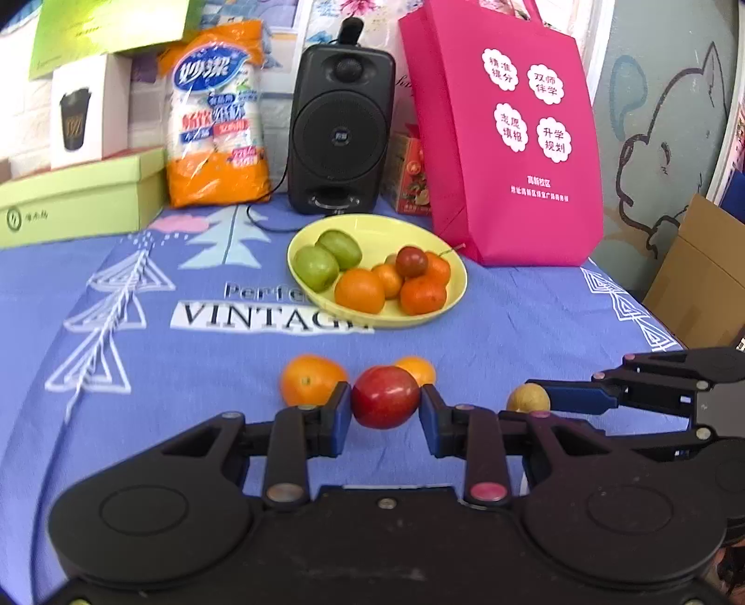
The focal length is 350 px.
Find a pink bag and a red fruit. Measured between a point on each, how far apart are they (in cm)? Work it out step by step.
Pink bag: pixel (508, 140), depth ≈ 39.9 cm
Red fruit: pixel (384, 403), depth ≈ 13.7 cm
Difference across the image ≈ 30.4 cm
Depth difference = 39.9 - 13.7 = 26.2 cm
Total distance = √(difference across the image² + depth difference²) = √(30.4² + 26.2²) = 40.1 cm
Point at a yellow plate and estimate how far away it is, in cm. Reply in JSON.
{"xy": [459, 279], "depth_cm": 35.4}
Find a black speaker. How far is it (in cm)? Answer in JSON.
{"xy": [340, 135], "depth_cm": 38.9}
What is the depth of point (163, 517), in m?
0.045
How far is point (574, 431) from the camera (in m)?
0.083
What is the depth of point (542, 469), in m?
0.073
